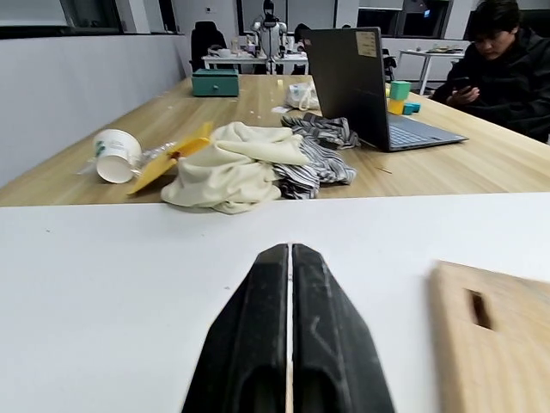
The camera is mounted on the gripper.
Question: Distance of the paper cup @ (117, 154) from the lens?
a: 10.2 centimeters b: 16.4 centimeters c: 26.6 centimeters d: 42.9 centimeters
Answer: d

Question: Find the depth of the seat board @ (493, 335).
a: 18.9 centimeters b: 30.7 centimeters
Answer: a

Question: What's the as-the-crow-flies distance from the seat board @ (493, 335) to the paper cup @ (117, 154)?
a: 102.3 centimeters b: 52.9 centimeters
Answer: b

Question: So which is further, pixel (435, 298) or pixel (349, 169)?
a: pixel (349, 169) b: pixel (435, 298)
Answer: a

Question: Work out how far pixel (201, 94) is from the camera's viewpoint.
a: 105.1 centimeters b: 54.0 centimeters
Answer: a

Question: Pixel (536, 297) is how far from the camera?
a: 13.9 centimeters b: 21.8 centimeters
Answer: b

